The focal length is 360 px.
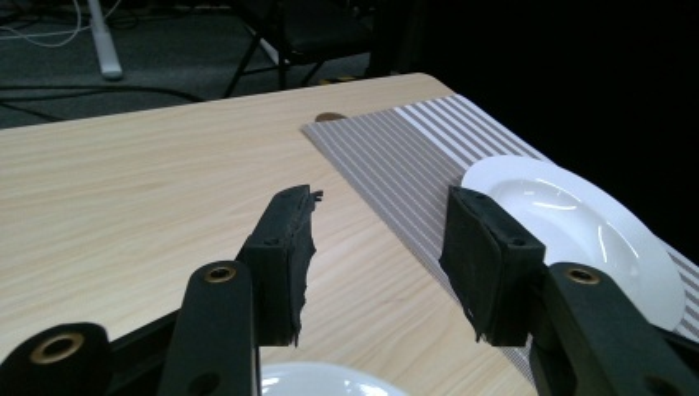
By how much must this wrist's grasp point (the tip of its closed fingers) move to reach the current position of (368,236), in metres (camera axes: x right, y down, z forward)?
(0.008, 0.029, 0.214)

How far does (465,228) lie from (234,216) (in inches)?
9.95

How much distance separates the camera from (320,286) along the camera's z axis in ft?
0.92

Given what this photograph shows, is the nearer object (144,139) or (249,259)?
(249,259)

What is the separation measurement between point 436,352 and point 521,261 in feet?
0.72

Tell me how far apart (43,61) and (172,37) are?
1.855ft

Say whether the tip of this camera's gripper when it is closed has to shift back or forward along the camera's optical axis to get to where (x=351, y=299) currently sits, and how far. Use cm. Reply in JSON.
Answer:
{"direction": "forward", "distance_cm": 16.6}

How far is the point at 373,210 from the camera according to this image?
35.0cm

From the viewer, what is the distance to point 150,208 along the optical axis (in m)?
0.29

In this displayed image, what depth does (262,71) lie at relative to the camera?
1.65m

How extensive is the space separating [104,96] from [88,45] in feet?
1.37

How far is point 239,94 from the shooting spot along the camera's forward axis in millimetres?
1488

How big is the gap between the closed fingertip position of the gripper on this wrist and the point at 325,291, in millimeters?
181

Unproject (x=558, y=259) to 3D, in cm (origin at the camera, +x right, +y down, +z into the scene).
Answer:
(20.9, 6.2, 35.3)

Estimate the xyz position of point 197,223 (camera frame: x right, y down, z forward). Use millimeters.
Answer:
(-125, 22, 294)

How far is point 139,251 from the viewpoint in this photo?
0.27m

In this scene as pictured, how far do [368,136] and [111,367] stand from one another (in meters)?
0.40

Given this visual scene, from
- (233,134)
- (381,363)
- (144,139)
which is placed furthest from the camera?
(233,134)

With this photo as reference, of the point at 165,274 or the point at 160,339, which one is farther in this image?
the point at 165,274

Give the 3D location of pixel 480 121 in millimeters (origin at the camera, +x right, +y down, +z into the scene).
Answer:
(197, -113, 529)

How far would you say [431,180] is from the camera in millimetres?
403

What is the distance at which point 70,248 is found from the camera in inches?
10.02

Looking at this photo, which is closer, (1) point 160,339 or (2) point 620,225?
(1) point 160,339

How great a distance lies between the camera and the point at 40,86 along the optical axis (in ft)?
4.25

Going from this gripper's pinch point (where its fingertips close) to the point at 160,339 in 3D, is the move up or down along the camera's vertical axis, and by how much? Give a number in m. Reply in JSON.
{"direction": "down", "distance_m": 0.019}

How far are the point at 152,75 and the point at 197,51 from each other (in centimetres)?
31.1

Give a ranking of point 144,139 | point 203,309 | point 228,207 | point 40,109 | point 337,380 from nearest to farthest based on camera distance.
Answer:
point 203,309 → point 337,380 → point 228,207 → point 144,139 → point 40,109
